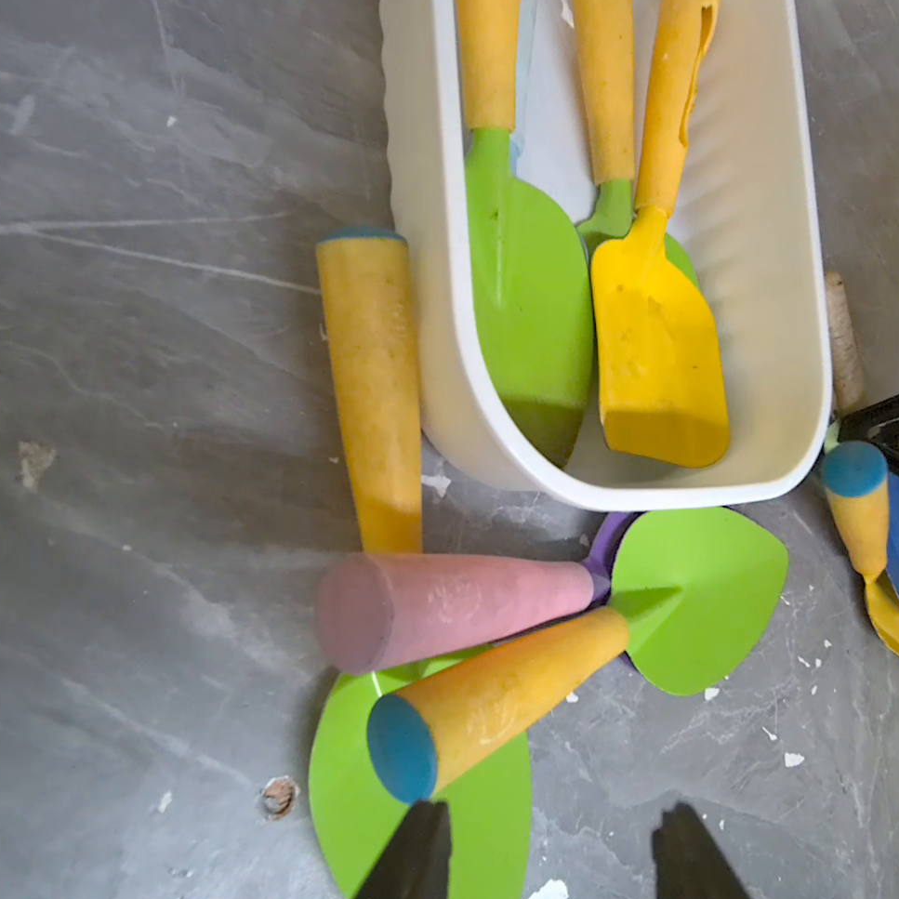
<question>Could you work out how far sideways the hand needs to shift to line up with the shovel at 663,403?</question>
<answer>0.052 m to the right</answer>
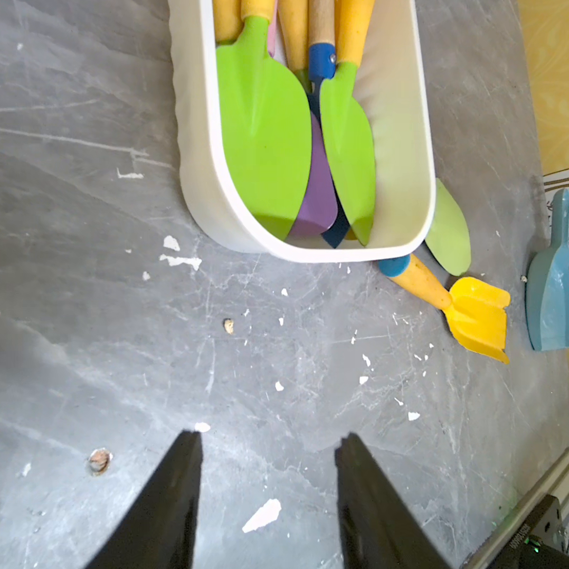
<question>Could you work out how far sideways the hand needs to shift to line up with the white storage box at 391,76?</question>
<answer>0.094 m to the right</answer>
